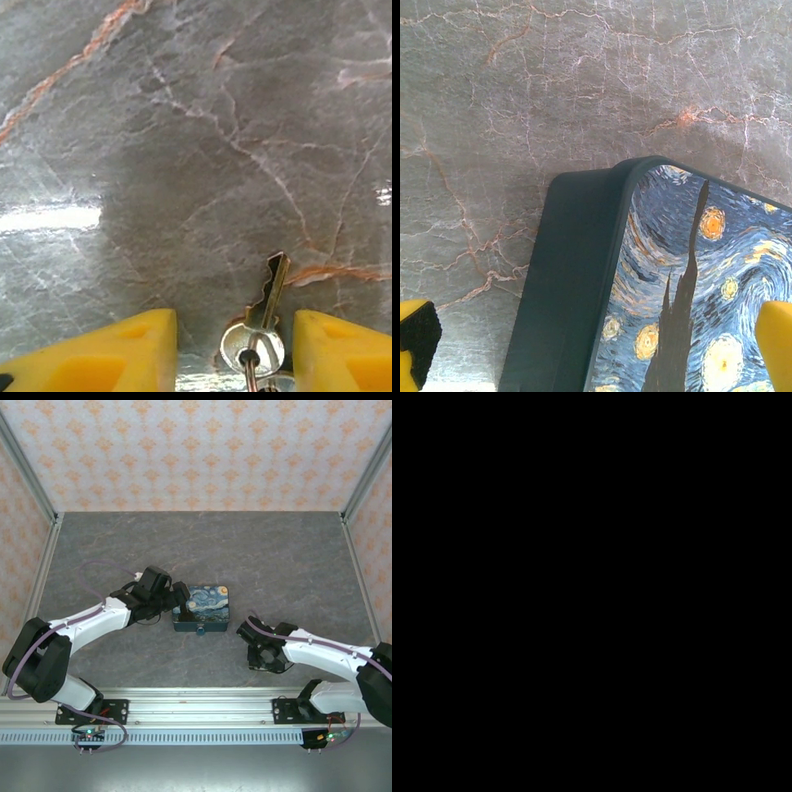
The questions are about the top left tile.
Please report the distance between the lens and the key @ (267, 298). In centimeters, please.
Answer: Its depth is about 9.0 centimeters.
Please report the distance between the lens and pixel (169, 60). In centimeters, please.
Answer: Its depth is about 7.4 centimeters.
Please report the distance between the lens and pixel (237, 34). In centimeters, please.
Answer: Its depth is about 7.1 centimeters.
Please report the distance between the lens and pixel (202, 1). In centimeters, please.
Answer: Its depth is about 6.9 centimeters.
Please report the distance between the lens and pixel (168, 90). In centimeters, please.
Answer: Its depth is about 7.6 centimeters.
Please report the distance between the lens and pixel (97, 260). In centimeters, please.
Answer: Its depth is about 9.1 centimeters.
